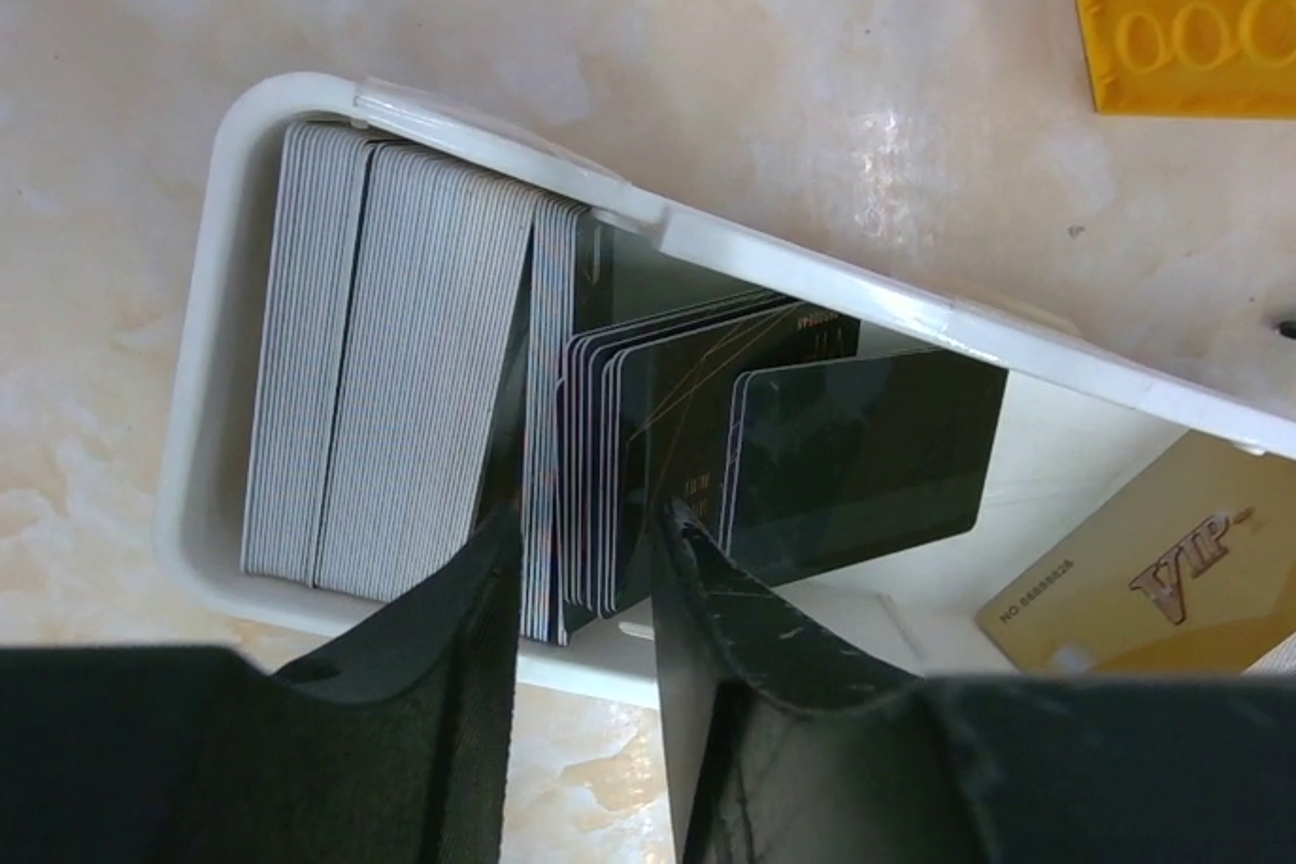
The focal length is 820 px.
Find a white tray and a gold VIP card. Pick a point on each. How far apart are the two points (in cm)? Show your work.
White tray: at (1057, 485), depth ≈ 22.4 cm
Gold VIP card: at (1229, 542), depth ≈ 19.7 cm
Gap in the image plane ≈ 3.0 cm
Depth gap = 22.4 - 19.7 = 2.7 cm
Distance = sqrt(gap in the image plane^2 + depth gap^2) = sqrt(3.0^2 + 2.7^2) = 4.0 cm
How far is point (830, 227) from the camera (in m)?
0.196
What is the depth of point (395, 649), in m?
0.082
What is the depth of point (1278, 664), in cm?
18.1
